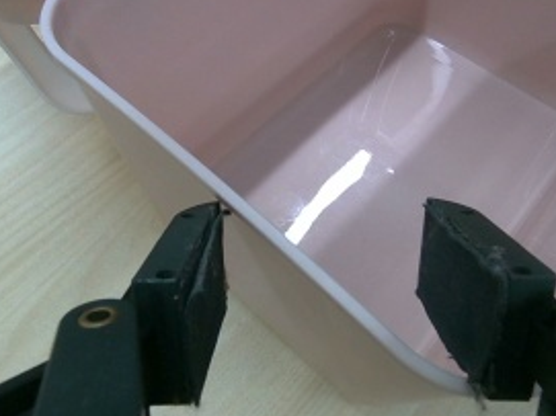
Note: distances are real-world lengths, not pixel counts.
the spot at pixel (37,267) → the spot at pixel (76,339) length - 0.187 meters
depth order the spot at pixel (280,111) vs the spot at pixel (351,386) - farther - The spot at pixel (280,111)
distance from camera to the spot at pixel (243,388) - 0.197 meters
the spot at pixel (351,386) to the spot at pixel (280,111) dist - 0.161 meters
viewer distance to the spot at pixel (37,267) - 0.225 meters
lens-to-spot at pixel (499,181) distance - 0.243 meters
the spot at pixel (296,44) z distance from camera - 0.241 meters
